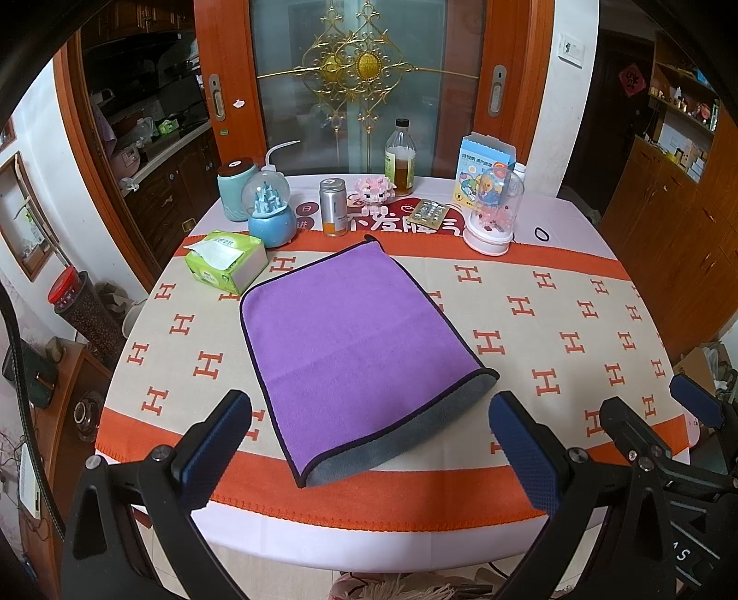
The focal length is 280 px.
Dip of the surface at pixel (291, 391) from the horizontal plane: 1°
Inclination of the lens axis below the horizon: 50°
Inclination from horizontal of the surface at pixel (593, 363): 0°
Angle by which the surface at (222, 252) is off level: 6°
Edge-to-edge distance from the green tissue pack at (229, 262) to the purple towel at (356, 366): 0.01 m
